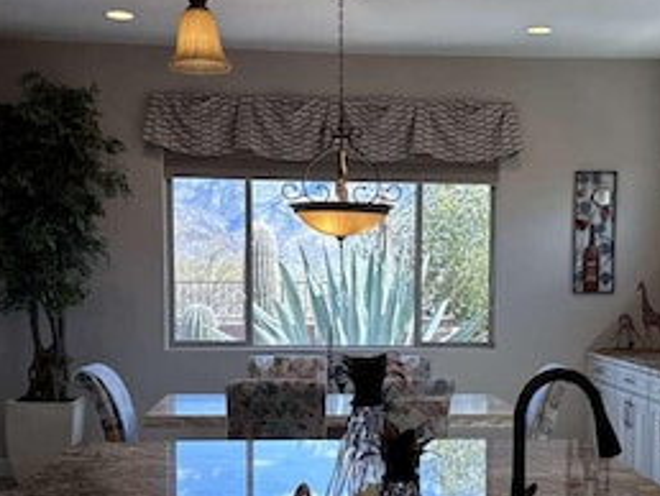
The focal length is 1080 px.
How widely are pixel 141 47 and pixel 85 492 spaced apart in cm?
538

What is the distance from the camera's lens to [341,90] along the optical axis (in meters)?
7.55

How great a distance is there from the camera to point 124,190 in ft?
23.8

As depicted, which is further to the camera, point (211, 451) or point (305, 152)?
point (305, 152)

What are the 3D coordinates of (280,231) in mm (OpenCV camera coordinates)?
(-337, -103, 7613)

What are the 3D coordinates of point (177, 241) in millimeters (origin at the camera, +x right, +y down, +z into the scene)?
(-1036, -28, 7599)

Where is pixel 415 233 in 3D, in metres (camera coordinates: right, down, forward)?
(0.61, -0.09, 7.64)

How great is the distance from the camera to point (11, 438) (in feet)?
22.5

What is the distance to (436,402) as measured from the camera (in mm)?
4410

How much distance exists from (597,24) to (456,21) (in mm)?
852

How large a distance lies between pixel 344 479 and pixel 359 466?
0.14 ft

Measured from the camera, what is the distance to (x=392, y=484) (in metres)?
1.55

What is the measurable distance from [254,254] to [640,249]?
274 centimetres

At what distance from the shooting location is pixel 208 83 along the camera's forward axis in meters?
7.52

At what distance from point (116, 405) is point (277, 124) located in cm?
301

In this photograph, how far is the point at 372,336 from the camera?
7.63 metres

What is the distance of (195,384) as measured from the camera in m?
7.48

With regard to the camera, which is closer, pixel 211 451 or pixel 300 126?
pixel 211 451

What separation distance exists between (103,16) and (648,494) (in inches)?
201

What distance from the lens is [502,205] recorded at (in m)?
7.55
